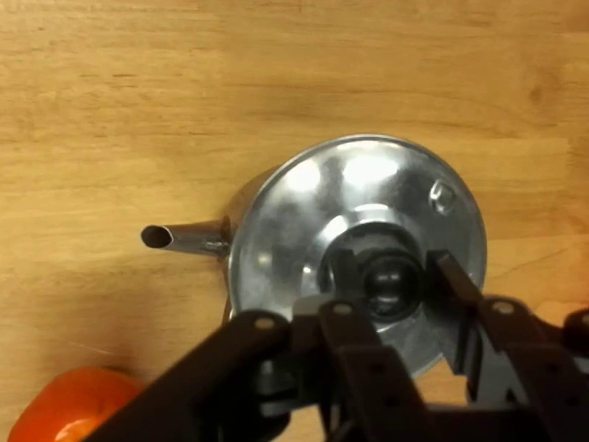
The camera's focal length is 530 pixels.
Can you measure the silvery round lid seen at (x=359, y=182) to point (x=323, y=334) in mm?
79 mm

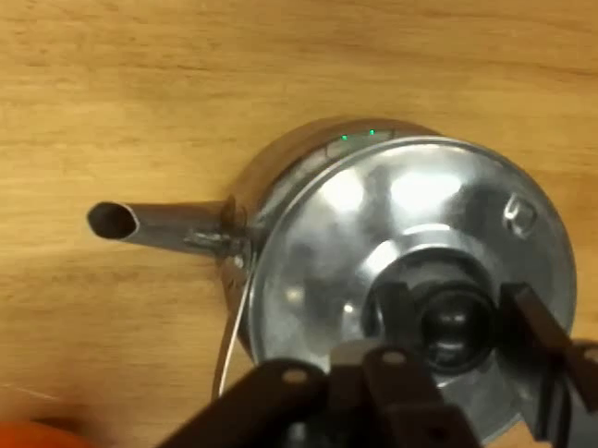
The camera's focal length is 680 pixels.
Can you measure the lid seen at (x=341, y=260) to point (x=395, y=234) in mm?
16 mm

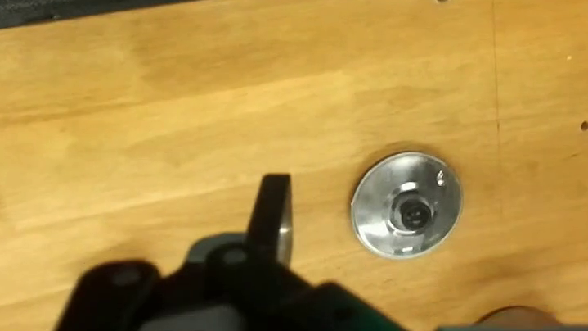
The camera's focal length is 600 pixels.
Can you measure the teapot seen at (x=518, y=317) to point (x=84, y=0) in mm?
1021 mm

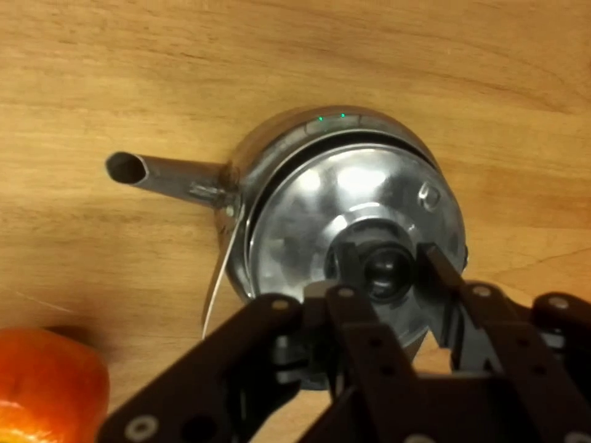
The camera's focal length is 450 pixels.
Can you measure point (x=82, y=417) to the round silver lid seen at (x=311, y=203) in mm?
137 mm

